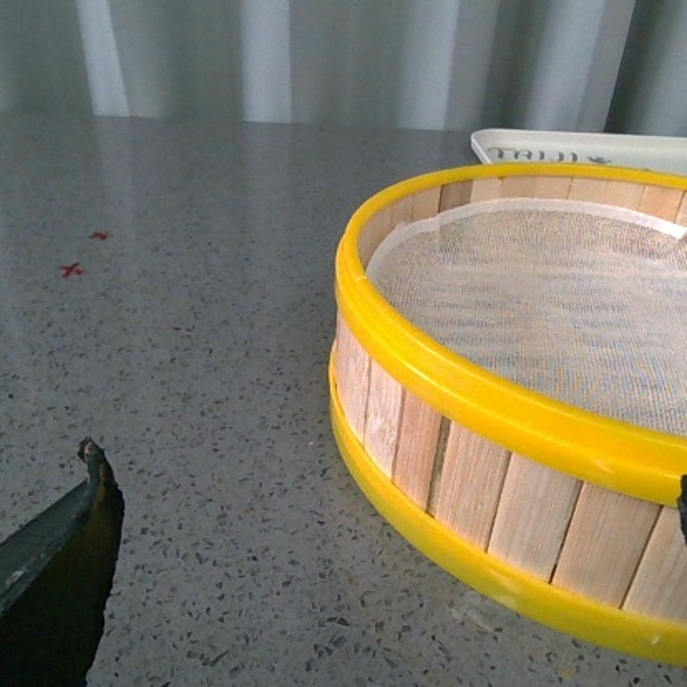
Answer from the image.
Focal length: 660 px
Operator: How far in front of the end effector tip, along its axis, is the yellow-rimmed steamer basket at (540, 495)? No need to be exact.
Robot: 0.05 m in the pointing direction.
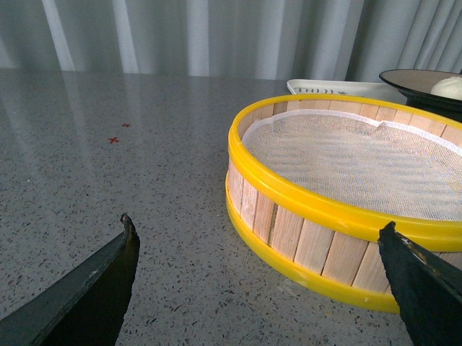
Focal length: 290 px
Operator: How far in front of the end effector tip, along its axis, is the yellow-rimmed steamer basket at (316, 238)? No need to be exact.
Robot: 0.05 m in the pointing direction.
